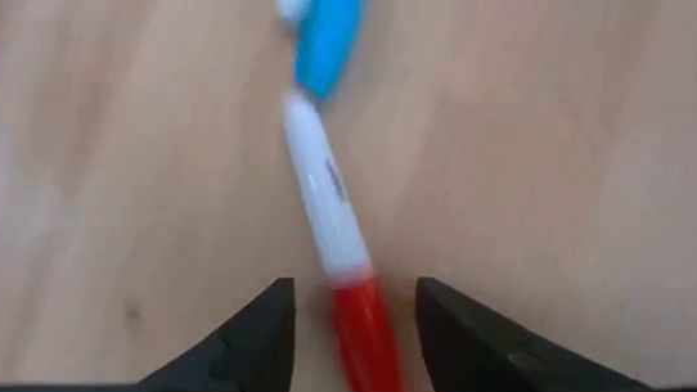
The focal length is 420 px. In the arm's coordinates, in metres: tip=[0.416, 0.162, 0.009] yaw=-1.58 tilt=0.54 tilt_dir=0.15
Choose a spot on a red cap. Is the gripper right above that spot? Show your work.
Red cap: at (371, 347)
Where the gripper would land: (347, 302)
Gap right in the picture ≈ 0.006 m
Gap up in the picture ≈ -0.011 m
Picture right, in the arm's axes = (cos(yaw), sin(yaw)) = (cos(-1.58), sin(-1.58)) = (-0.009, -1.000)
Picture up, in the arm's axes = (-sin(yaw), cos(yaw)) = (1.000, -0.009)
Move = gap right × picture right + gap up × picture up = 0.006 × (-0.009, -1.000) + (-0.011) × (1.000, -0.009) = (-0.011, -0.006) m
Target = tip + move = (0.416, 0.162) + (-0.011, -0.006) = (0.405, 0.156) m
Distance to move = √((-0.011)² + (-0.006)²) = 0.013 m
Lined up (within 0.02 m)? 0.013 < 0.02, so yes
